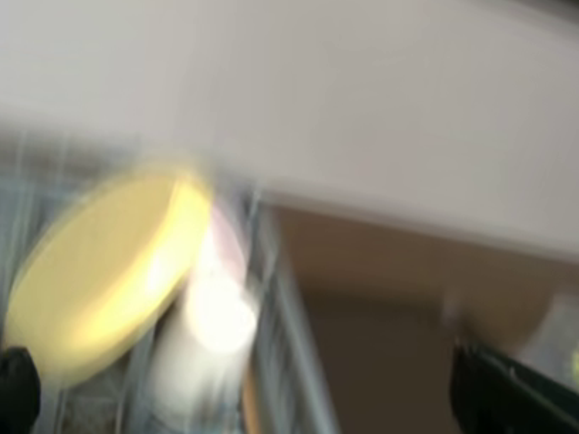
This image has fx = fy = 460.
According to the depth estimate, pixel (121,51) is 557 mm from the camera.
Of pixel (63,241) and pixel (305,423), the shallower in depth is pixel (305,423).
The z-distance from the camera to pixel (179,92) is 604 mm.
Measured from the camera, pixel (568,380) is 582 mm away.
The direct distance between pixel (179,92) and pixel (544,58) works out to 536 mm.
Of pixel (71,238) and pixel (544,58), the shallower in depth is pixel (71,238).
